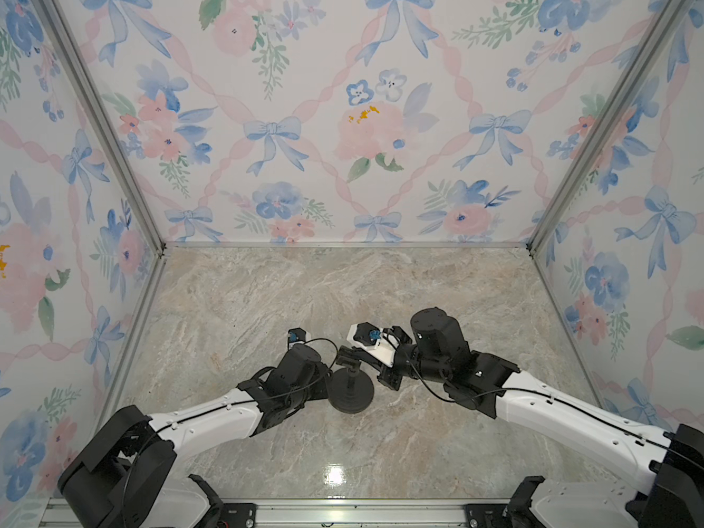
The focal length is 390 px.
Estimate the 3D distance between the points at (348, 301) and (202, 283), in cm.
42.4
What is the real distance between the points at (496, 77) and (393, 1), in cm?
29.0
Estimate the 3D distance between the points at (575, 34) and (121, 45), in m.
0.946
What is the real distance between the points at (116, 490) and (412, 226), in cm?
102.7
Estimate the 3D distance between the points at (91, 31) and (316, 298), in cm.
77.8
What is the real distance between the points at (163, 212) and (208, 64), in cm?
47.0
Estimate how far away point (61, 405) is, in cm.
81.7
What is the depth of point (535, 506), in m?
0.632
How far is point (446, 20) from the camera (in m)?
0.798
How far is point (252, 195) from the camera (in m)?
1.130
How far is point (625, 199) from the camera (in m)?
0.911
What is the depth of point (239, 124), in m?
0.963
